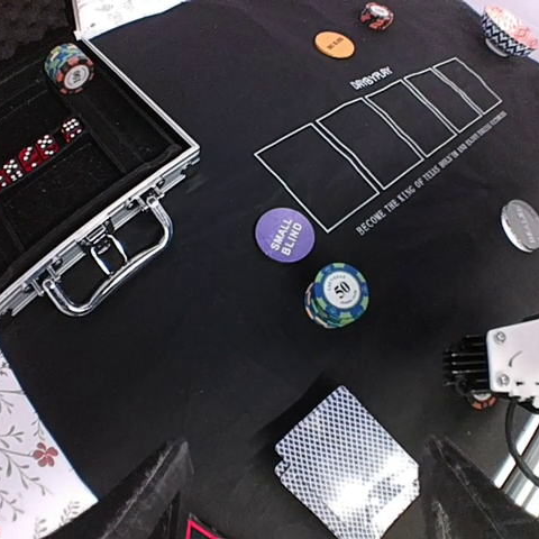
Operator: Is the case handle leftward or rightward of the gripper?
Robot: Left.
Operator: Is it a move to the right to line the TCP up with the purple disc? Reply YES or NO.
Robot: NO.
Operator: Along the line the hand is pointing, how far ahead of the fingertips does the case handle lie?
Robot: Around 13.0 cm.
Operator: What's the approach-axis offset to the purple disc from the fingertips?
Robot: Around 22.0 cm.
